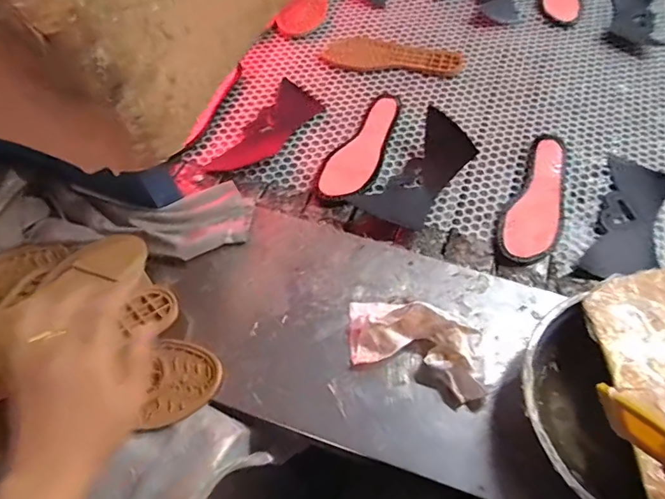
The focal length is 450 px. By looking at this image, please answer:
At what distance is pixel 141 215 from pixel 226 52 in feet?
0.710

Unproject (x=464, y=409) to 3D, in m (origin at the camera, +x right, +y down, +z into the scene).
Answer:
(0.133, 0.161, 0.446)

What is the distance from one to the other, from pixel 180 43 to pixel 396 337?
37.2 centimetres

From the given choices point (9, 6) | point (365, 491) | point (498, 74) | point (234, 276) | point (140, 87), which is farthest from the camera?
point (498, 74)

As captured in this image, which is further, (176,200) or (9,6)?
(176,200)

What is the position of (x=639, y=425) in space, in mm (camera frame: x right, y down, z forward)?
(234, 134, 330)

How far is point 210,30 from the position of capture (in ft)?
1.656

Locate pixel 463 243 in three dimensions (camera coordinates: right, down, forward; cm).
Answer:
(17.2, -0.8, 58.4)

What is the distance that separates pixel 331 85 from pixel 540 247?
423 millimetres

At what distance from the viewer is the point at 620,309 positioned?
42.0 centimetres

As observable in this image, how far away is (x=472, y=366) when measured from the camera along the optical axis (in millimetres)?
440

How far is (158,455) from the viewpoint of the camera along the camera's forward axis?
0.431 m

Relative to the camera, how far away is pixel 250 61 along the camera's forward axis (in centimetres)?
78.5

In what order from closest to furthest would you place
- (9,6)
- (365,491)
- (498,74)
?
1. (9,6)
2. (365,491)
3. (498,74)

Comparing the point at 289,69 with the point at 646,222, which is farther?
the point at 289,69

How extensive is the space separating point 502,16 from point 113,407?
0.872 metres

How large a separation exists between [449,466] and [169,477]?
256 mm

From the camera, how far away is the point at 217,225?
1.837 feet

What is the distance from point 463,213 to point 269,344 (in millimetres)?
309

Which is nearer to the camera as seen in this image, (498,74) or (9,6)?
(9,6)

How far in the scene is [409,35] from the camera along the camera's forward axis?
81.8 centimetres

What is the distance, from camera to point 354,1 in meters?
0.876

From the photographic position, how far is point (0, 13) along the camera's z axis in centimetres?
35.0
